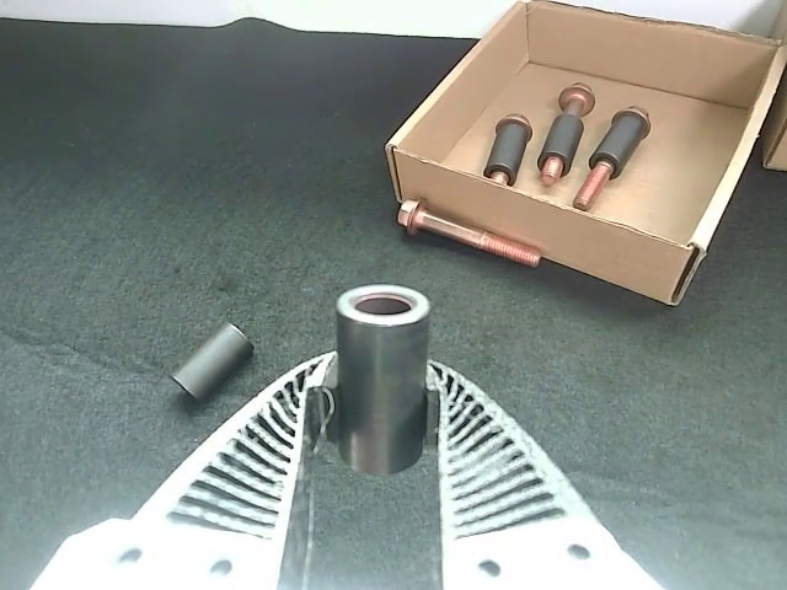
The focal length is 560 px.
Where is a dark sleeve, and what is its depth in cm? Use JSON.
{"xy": [383, 375], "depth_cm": 10.7}
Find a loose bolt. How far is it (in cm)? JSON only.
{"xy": [467, 235], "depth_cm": 29.7}
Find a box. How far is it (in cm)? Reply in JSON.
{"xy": [541, 240], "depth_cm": 27.9}
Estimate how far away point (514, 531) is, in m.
0.080
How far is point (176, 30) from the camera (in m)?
0.514
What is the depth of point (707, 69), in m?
0.326
